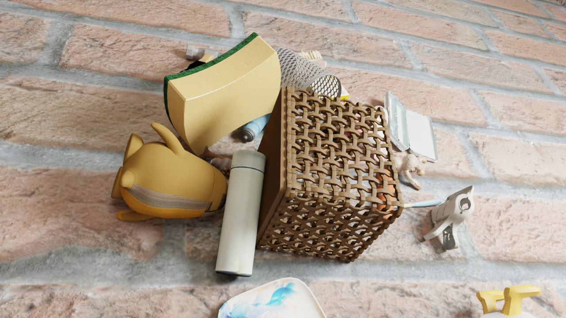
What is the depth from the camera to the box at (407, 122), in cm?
118.2
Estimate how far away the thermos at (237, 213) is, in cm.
75.4
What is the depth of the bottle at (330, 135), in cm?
104.5
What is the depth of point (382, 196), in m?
0.945
